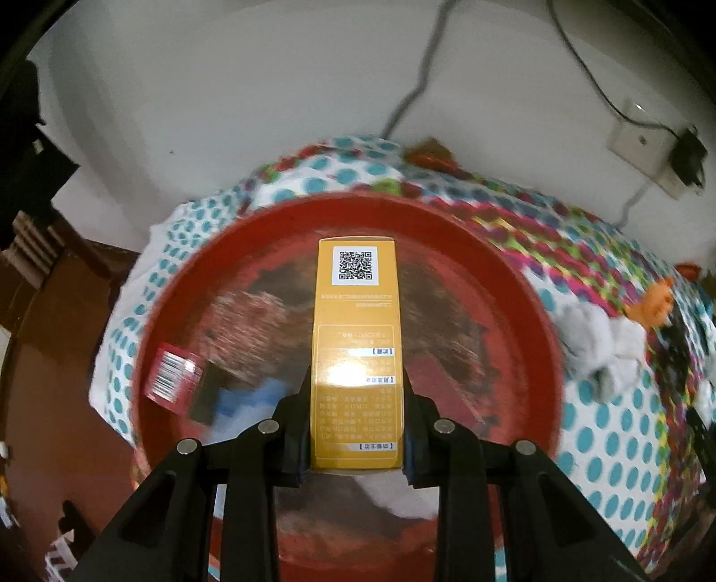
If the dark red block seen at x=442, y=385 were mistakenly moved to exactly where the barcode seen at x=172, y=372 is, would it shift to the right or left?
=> left
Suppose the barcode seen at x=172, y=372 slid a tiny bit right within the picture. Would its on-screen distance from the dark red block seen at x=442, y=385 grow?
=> no
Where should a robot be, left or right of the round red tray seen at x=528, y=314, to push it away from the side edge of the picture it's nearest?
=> right
